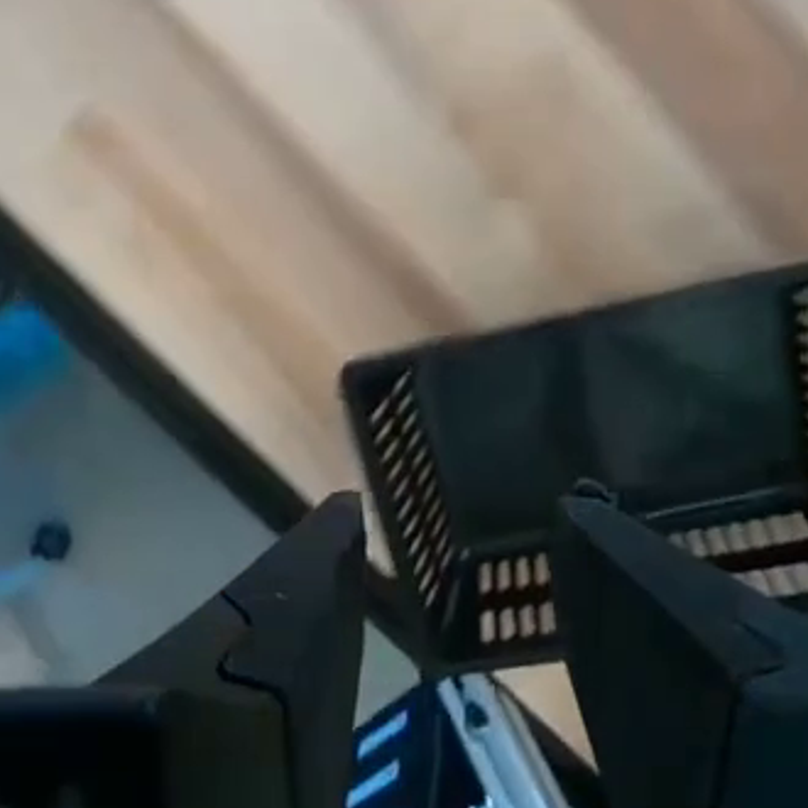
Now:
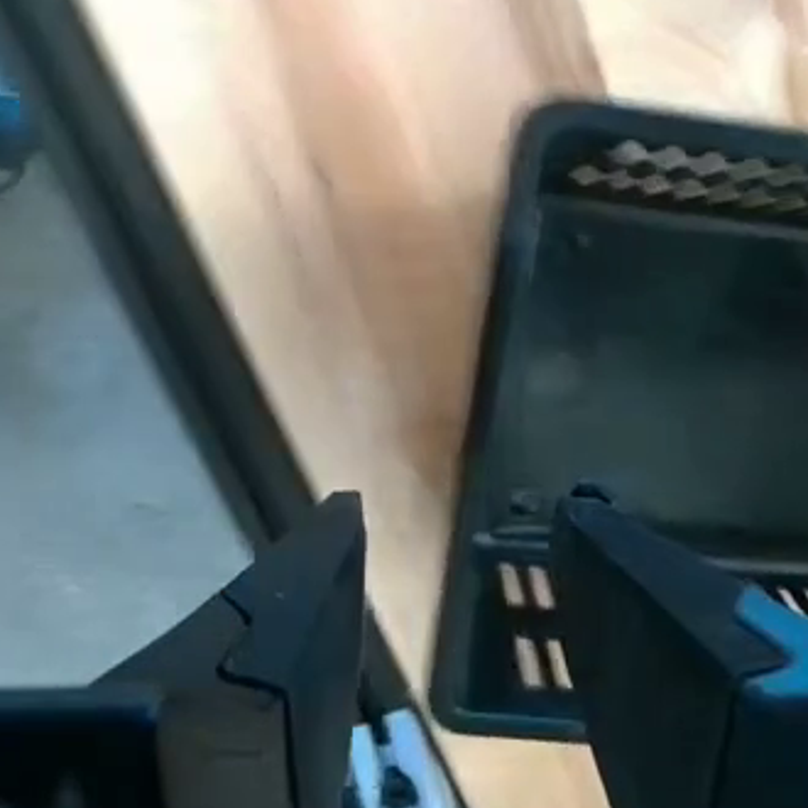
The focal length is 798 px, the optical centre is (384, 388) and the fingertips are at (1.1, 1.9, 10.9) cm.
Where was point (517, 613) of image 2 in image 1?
[485, 596]
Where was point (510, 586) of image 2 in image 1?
[484, 579]
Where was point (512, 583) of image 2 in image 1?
[486, 577]
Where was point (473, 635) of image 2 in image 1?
[453, 616]
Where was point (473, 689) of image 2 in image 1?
[447, 651]
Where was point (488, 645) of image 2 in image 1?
[462, 621]
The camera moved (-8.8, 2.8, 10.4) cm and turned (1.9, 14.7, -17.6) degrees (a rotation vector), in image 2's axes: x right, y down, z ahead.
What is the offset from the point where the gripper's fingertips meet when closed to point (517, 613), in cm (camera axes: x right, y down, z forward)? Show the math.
In image 1: (485, 596)
Lens distortion: small
Corrected for the turn = (485, 596) rotated by (-1.9, -14.7, 17.6) degrees = (209, 616)
Parallax in x = 209 − 517 = -308 px
Pixels from centre = 209 − 384 = -175 px
Depth = (focal length × move right − pixels from centre × move ahead) ÷ parallax = (798 × (-8.8) − (-175) × 10.4) ÷ (-308) = (-7022.4 − (-1820)) ÷ (-308) = -5202.4 ÷ (-308) = 16.9 cm
Right of the camera = (x − centre x) × depth ÷ focal length = (517 − 384) × 16.9 ÷ 798 = 2.8 cm
Down from the camera = (y − centre y) × depth ÷ focal length = (613 − 388) × 16.9 ÷ 798 = 4.8 cm
From the fingertips = (right, down, depth) − fingertips = (2.8, 4.8, 16.9) − (1.1, 1.9, 10.9) = (1.7, 2.9, 6.0) cm
Is that point where the fingertips would close? no
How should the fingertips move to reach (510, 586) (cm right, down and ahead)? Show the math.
In image 1: (484, 579)
Lens distortion: small
Corrected for the turn = (484, 579) rotated by (-1.9, -14.7, 17.6) degrees = (213, 599)
Parallax in x = 213 − 510 = -297 px
Pixels from centre = 213 − 384 = -171 px
Depth = (focal length × move right − pixels from centre × move ahead) ÷ parallax = (798 × (-8.8) − (-171) × 10.4) ÷ (-297) = (-7022.4 − (-1778.4)) ÷ (-297) = -5244 ÷ (-297) = 17.7 cm
Right of the camera = (x − centre x) × depth ÷ focal length = (510 − 384) × 17.7 ÷ 798 = 2.8 cm
Down from the camera = (y − centre y) × depth ÷ focal length = (586 − 388) × 17.7 ÷ 798 = 4.4 cm
From the fingertips = (right, down, depth) − fingertips = (2.8, 4.4, 17.7) − (1.1, 1.9, 10.9) = (1.7, 2.5, 6.8) cm
Is that point where the fingertips would close? no
